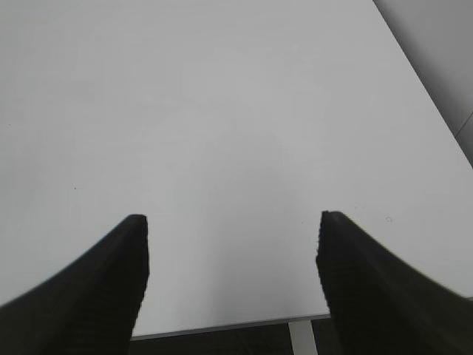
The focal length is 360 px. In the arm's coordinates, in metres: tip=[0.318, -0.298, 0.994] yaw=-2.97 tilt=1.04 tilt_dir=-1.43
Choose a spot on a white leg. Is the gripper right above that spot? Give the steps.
White leg: at (303, 339)
Going straight down, the gripper lands at: (218, 350)
Gap right in the image ≈ 0.074 m
Gap up in the image ≈ 0.006 m
Image right, in the arm's axes = (cos(yaw), sin(yaw)) = (cos(-2.97), sin(-2.97)) = (-0.985, -0.171)
Image up, in the arm's axes = (-sin(yaw), cos(yaw)) = (0.171, -0.985)
Move = gap right × image right + gap up × image up = 0.074 × (-0.985, -0.171) + 0.006 × (0.171, -0.985) = (-0.072, -0.019) m
Target = tip + move = (0.318, -0.298) + (-0.072, -0.019) = (0.246, -0.317) m
Distance to move = √((-0.072)² + (-0.019)²) = 0.074 m
Lined up (within 0.02 m)? 0.074 ≥ 0.02, so no
